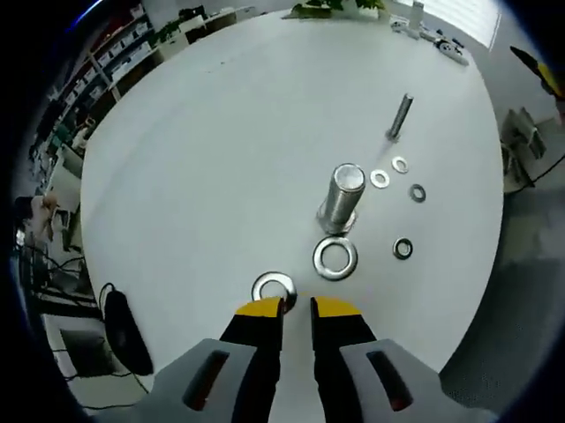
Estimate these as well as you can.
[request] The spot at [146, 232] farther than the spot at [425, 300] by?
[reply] by 4.7 centimeters
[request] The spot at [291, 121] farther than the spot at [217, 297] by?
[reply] by 5.7 centimeters
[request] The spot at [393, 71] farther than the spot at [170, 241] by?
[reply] by 7.5 centimeters
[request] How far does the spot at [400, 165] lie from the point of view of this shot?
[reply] 16.8 centimeters, roughly.
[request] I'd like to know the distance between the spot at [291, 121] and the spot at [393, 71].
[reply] Around 25.2 centimeters, point to point.
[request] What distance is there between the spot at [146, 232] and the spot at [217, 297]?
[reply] It's about 12.5 centimeters.
